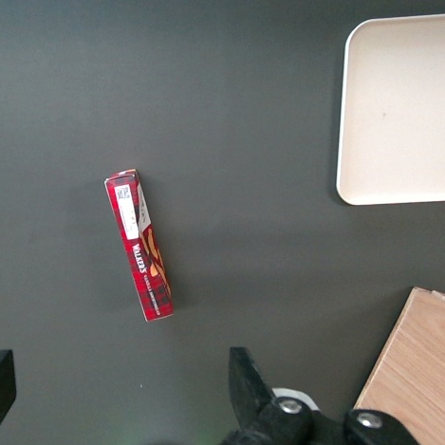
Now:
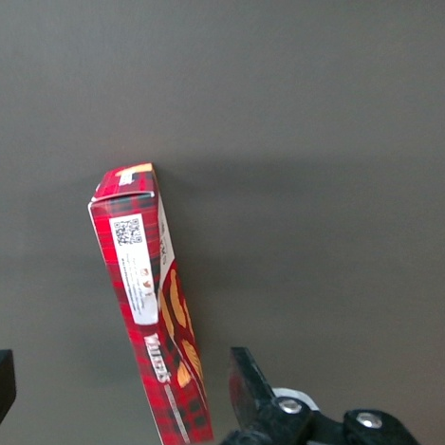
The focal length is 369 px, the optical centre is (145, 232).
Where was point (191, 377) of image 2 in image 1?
[158, 274]
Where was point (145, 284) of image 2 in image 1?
[132, 218]
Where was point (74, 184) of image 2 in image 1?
[94, 182]
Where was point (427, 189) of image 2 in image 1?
[286, 178]
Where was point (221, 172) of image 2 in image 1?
[174, 172]
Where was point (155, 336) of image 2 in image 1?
[137, 245]
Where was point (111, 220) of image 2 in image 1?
[115, 188]
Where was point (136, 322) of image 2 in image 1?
[128, 238]
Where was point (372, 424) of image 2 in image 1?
on the gripper
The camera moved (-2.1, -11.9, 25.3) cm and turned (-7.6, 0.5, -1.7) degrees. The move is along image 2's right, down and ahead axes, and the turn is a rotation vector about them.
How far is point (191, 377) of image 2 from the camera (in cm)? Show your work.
In image 1: (158, 274)
Lens distortion: small
With the camera's turn undone = (158, 274) rotated by (7.6, -0.5, 1.7) degrees = (154, 225)
Disparity in y = 225 - 377 = -152 px
Pixels from centre = 225 - 232 = -7 px
Depth = (focal length × move down - pixels from centre × move ahead) / disparity = (369 × (-11.9) - (-7) × 25.3) / (-152) = (-4391.1 - (-177.1)) / (-152) = -4214 / (-152) = 27.7 cm
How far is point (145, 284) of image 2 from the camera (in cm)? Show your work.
In image 1: (132, 218)
Lens distortion: small
With the camera's turn undone = (132, 218) rotated by (7.6, -0.5, 1.7) degrees = (130, 168)
Disparity in y = 168 - 284 = -116 px
Pixels from centre = 168 - 232 = -64 px
Depth = (focal length × move down - pixels from centre × move ahead) / disparity = (369 × (-11.9) - (-64) × 25.3) / (-116) = (-4391.1 - (-1619.2)) / (-116) = -2771.9 / (-116) = 23.9 cm
